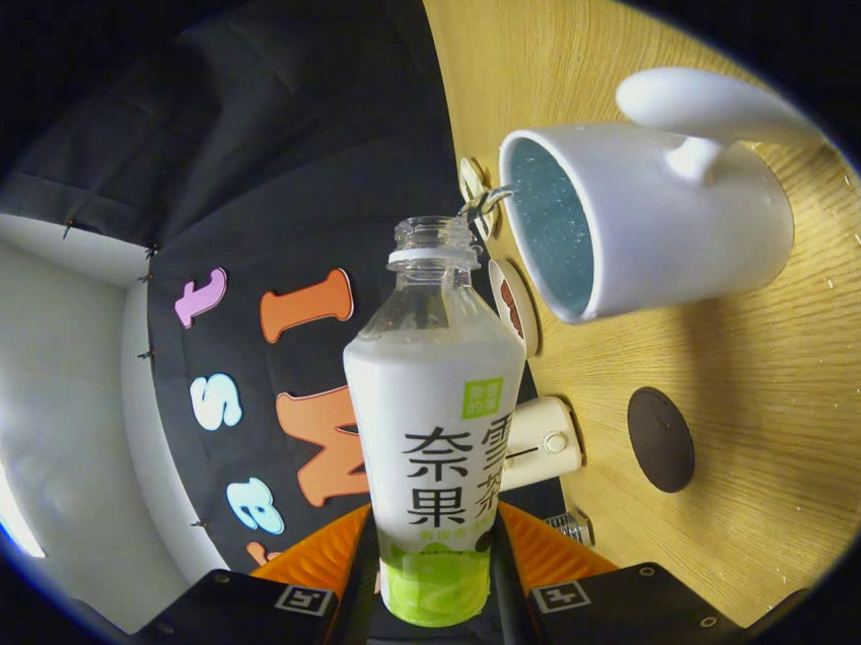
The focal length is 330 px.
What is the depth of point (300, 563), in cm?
8.6
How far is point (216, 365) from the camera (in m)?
0.906
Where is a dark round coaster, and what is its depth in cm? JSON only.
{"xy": [657, 427], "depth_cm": 18.8}
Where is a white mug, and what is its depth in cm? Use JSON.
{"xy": [649, 209], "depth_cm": 5.6}
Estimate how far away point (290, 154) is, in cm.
84.4
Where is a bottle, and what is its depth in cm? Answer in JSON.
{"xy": [432, 356], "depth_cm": 8.2}
